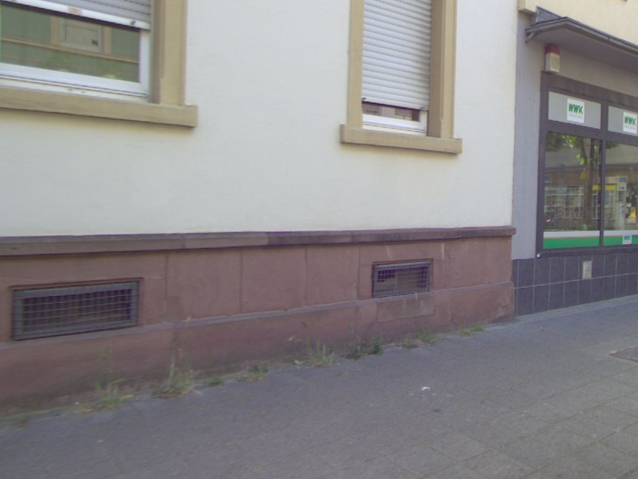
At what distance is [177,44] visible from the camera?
4.27 meters

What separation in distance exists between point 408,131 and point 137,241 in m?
2.92

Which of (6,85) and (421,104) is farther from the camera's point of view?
(421,104)

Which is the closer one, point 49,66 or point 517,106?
point 49,66

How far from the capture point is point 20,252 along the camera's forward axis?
374 centimetres

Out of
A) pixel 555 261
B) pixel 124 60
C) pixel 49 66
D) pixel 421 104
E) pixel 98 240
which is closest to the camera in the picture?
pixel 98 240

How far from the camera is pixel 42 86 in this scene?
4015mm

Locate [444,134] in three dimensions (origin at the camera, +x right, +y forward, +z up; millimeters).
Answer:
(1285, 5828, 1035)

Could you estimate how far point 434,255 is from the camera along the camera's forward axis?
5.79 m

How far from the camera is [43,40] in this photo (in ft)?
14.3

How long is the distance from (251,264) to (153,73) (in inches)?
60.8

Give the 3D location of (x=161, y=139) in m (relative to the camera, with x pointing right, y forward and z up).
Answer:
(-1.11, 4.26, 0.69)

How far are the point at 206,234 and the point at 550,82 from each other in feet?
15.8

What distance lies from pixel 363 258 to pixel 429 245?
84 cm

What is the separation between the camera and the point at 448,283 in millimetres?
5929

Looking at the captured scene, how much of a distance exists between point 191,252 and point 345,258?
1.41m

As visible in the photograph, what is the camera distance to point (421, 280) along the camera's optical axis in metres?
5.81

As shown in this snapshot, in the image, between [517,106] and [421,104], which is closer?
[421,104]

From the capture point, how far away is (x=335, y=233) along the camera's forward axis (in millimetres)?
5026

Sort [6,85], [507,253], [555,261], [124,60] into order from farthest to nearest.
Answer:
[555,261] > [507,253] > [124,60] > [6,85]

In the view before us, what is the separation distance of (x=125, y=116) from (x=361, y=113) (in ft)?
7.48

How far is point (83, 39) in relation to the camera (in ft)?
14.8

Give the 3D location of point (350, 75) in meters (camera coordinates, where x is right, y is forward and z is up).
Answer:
(0.28, 5.11, 1.40)
